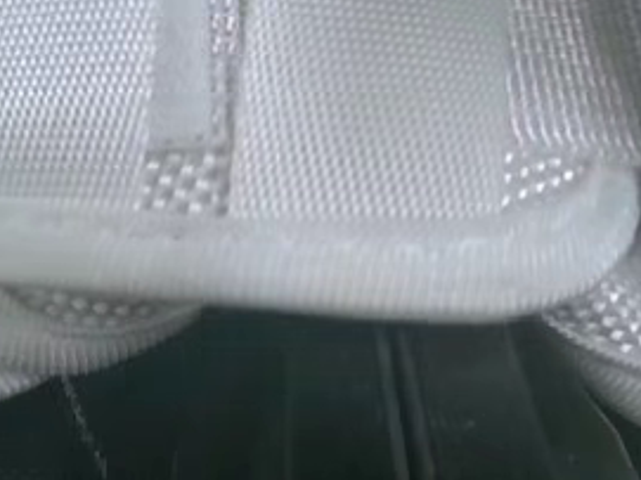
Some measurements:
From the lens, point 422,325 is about 63 millimetres away.
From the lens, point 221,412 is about 63 millimetres away.
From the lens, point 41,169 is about 64 millimetres away.
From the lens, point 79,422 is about 71 millimetres away.
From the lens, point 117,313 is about 68 millimetres away.
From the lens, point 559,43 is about 69 millimetres away.
